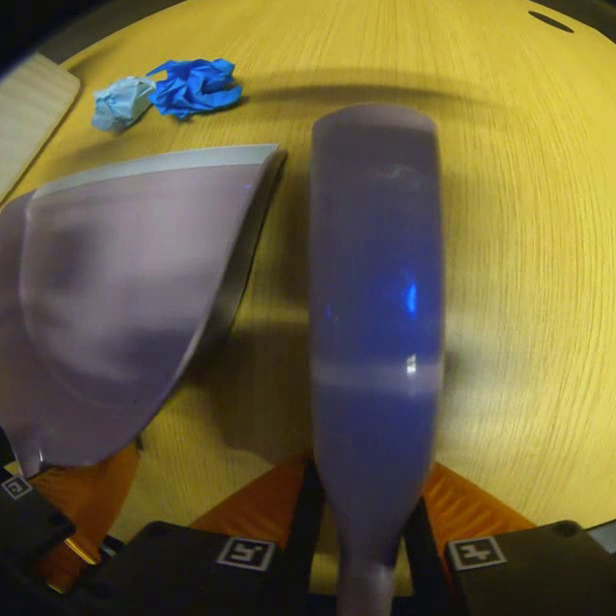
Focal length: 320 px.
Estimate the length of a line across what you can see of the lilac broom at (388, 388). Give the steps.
Actual span: about 3.6 cm
Endpoints: (312, 388), (440, 388)
Apparent span = 440 - 312 = 128 px
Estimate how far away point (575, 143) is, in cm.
11.2
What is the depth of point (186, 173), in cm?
11.7
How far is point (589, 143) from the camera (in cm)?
11.1
